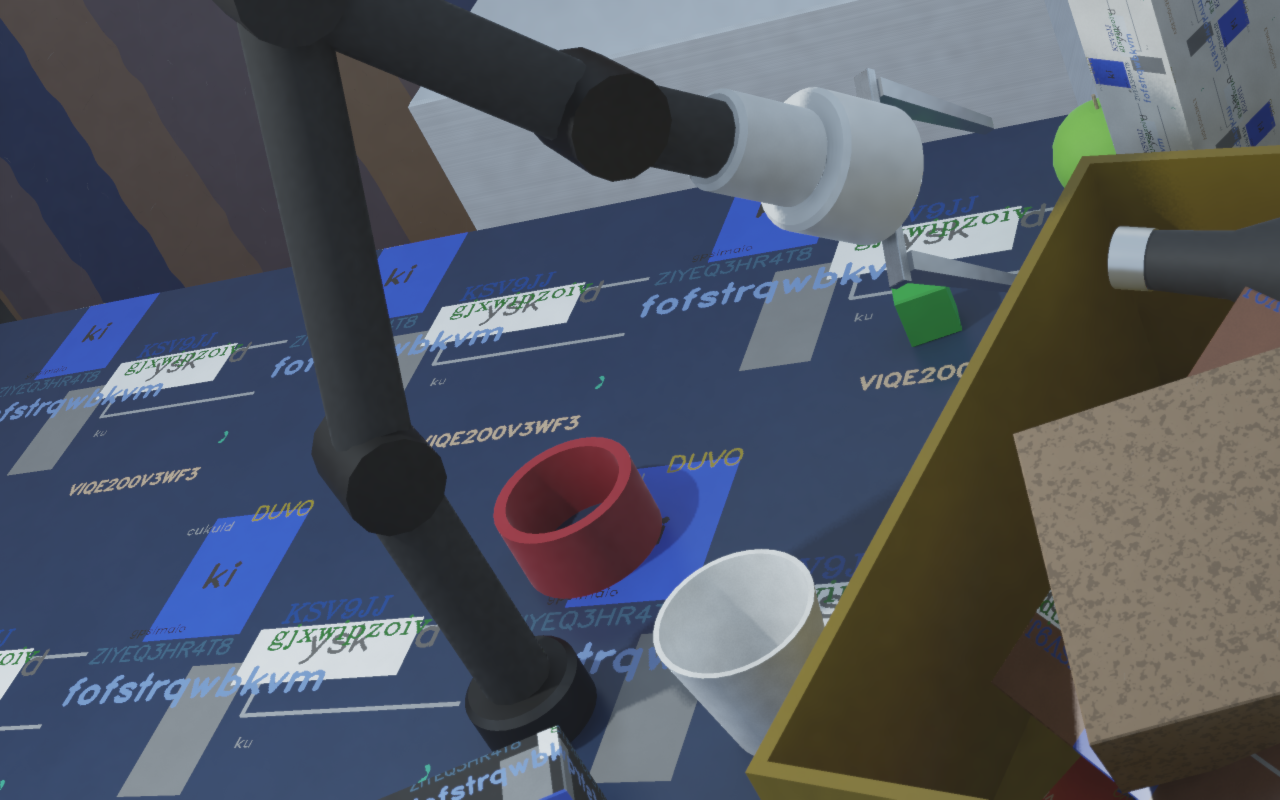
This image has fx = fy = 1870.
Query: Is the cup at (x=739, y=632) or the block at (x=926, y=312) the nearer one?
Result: The cup.
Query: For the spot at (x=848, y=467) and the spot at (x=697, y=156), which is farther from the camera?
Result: The spot at (x=848, y=467).
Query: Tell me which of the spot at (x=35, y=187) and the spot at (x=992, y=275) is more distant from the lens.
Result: The spot at (x=35, y=187).
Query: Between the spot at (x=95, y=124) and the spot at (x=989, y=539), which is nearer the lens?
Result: The spot at (x=989, y=539).
